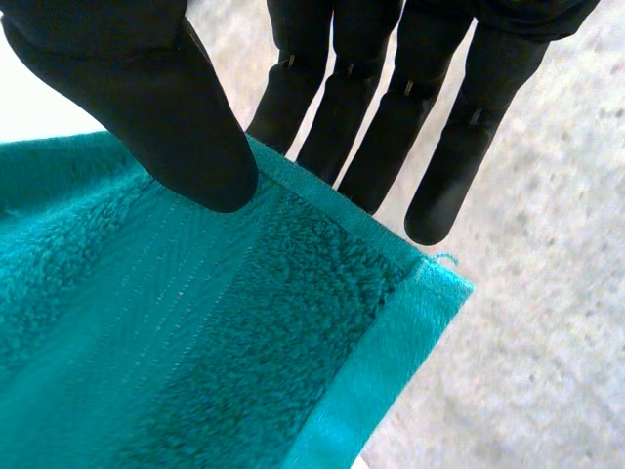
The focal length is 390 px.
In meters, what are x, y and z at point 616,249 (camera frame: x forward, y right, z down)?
(0.465, 0.376, 0.022)

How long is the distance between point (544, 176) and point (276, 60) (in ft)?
1.600

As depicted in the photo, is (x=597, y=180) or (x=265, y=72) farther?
(x=265, y=72)

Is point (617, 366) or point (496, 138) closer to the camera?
point (617, 366)

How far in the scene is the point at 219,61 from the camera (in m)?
0.768

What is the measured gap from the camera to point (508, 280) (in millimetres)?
514

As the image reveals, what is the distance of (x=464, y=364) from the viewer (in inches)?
20.73

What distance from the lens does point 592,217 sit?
479 mm

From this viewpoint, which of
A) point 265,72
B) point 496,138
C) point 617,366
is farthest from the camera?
point 265,72

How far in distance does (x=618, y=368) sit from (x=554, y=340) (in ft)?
0.227

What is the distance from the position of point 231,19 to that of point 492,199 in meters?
0.607

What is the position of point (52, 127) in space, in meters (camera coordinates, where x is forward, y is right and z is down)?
(0.645, -0.435, -0.176)

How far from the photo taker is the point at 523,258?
508 millimetres

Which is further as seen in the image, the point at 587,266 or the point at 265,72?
the point at 265,72

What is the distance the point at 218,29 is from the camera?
779 millimetres

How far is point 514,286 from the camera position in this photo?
1.673 feet

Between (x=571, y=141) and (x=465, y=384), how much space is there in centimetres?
35.2

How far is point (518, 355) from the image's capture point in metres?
0.500

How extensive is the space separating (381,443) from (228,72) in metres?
0.705

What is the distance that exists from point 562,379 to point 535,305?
0.309ft

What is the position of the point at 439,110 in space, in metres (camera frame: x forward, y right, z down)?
(0.570, 0.194, -0.179)

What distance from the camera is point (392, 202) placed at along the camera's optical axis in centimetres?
59.3

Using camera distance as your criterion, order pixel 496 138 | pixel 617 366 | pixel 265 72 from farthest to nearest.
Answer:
pixel 265 72 > pixel 496 138 > pixel 617 366
